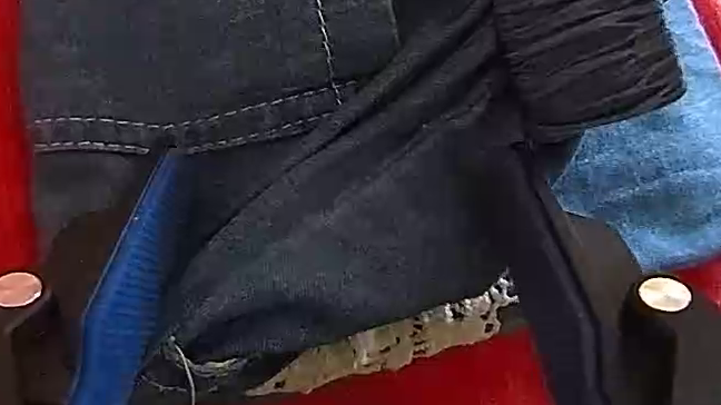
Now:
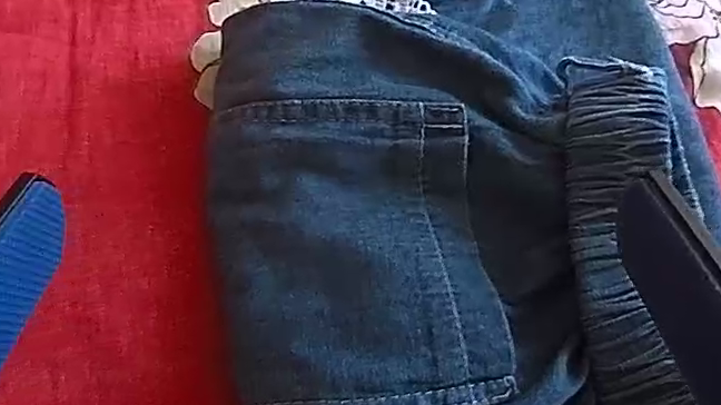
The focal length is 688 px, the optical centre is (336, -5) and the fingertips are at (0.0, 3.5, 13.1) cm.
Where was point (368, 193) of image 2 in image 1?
out of view
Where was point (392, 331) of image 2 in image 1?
[227, 12]
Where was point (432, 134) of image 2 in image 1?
out of view
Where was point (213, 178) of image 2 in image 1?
out of view
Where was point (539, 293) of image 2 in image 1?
out of view
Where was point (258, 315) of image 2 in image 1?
out of view
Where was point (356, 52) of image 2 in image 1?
out of view
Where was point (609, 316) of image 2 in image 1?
out of view
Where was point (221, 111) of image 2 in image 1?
out of view
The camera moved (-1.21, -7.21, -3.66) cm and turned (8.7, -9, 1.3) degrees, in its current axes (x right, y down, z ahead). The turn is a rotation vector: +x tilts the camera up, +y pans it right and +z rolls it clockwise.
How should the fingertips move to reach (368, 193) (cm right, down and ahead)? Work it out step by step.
Match in image 1: out of view, so can't triangulate
Depth ~ 19.4 cm
Right of the camera ~ 0.9 cm
Down from the camera ~ 5.8 cm
Offset = (right, down, depth) - fingertips = (0.9, 5.8, 19.4) - (0.0, 3.5, 13.1) = (0.9, 2.3, 6.3) cm
Between the fingers? no
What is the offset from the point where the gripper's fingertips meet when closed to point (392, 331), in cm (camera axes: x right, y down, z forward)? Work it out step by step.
Match in image 1: (227, 12)
Lens distortion: too large to triangulate
Depth ~ 16.4 cm
Right of the camera ~ 1.5 cm
Down from the camera ~ 8.8 cm
Offset = (right, down, depth) - fingertips = (1.5, 8.8, 16.4) - (0.0, 3.5, 13.1) = (1.5, 5.3, 3.3) cm
Between the fingers? no
